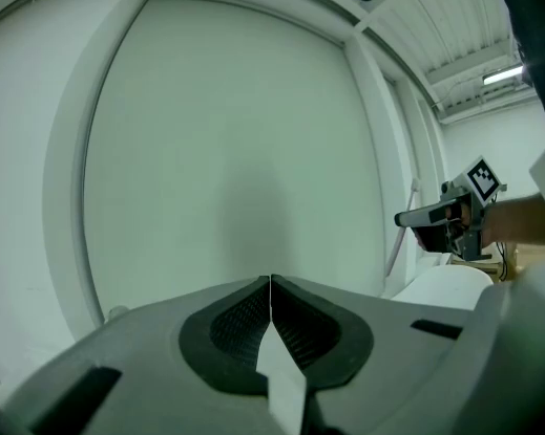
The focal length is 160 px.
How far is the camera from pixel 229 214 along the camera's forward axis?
0.543 m

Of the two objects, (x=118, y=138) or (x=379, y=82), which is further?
(x=379, y=82)

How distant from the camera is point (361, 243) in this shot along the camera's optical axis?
0.884 metres

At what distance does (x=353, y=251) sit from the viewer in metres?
0.846

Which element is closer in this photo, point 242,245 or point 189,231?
point 189,231

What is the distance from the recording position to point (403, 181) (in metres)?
0.871

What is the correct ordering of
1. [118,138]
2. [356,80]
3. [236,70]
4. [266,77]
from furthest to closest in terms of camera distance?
1. [356,80]
2. [266,77]
3. [236,70]
4. [118,138]

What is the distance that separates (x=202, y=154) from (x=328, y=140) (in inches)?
24.59

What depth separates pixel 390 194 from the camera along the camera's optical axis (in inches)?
37.71

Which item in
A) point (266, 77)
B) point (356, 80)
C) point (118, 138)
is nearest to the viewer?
point (118, 138)

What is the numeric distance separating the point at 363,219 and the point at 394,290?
0.658m

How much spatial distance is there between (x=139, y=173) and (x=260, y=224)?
463mm

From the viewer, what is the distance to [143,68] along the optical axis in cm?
34.8

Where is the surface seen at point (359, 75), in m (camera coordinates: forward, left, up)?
(0.881, -0.717, 1.088)

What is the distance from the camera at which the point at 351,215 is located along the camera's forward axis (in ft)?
2.721

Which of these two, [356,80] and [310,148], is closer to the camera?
[310,148]

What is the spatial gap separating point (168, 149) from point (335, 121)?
0.861 metres

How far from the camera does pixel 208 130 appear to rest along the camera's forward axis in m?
0.494

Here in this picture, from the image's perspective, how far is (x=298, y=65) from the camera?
66.9 cm

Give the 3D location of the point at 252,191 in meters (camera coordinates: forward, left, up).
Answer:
(0.577, 0.074, 0.097)

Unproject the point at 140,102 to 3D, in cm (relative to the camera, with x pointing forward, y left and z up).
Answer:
(37.1, 47.8, 40.6)

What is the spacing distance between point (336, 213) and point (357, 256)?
0.315 m

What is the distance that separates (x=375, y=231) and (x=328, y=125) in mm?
725
